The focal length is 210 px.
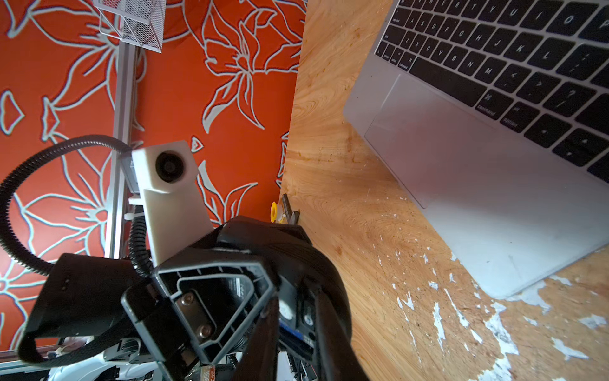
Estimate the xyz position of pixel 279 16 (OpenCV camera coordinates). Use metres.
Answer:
(-0.055, -0.479, 0.644)

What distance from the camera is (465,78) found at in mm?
194

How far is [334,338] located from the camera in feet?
0.229

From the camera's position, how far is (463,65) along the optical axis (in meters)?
0.196

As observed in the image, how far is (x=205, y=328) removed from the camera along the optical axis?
0.129m

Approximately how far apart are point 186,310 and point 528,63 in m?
0.281

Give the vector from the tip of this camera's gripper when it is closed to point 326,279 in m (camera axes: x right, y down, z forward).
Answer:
(0.012, -0.011, 0.001)

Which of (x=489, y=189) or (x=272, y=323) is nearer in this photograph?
(x=272, y=323)

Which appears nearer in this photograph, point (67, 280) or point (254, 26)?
point (67, 280)

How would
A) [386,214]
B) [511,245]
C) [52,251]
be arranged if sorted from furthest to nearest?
[52,251]
[386,214]
[511,245]

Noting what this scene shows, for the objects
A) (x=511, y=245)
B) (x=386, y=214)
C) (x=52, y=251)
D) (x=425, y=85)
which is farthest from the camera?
(x=52, y=251)

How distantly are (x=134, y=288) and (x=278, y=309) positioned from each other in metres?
0.108

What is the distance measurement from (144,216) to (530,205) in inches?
10.99

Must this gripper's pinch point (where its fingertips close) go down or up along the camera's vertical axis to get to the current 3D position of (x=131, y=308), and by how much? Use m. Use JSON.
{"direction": "down", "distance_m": 0.018}

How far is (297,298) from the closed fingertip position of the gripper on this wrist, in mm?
4

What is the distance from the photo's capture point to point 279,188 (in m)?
0.722

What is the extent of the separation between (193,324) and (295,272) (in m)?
0.079

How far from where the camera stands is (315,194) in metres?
0.452

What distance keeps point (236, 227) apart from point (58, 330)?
0.161m

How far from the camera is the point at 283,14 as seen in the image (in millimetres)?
647

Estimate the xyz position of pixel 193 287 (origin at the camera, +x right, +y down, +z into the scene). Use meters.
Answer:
(-0.064, 0.057, 0.129)

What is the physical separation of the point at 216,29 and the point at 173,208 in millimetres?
615

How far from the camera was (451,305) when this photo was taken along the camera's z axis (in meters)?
0.192

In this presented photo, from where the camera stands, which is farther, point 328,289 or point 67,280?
point 67,280

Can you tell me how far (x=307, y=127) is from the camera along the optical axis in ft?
1.746

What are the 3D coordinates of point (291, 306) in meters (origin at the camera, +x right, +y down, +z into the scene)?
(-0.003, 0.053, 0.101)

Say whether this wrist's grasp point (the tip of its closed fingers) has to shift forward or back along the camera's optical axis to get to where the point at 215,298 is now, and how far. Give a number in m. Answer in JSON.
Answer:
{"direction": "forward", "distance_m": 0.038}
